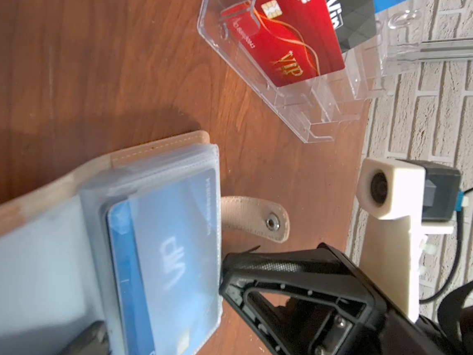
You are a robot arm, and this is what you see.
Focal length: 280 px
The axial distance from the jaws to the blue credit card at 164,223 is 1.1 inches.
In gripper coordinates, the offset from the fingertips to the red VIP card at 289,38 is 1.0 inches to the right, 3.1 inches up and 5.1 inches forward.
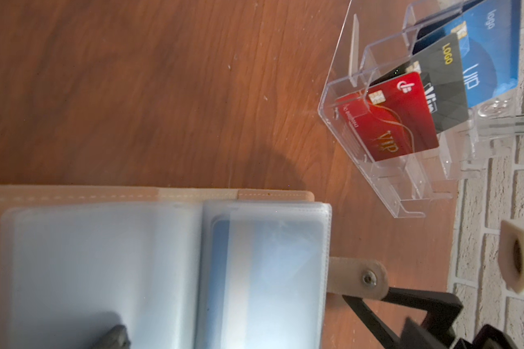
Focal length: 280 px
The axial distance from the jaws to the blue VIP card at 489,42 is 5.2 inches.
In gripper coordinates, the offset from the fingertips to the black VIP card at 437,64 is 4.4 inches to the right, 2.7 inches up and 5.1 inches forward.
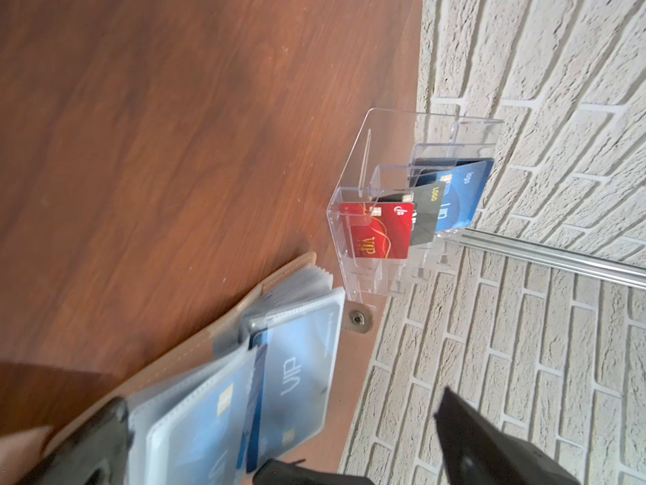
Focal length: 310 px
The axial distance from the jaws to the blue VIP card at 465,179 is 6.7 inches.
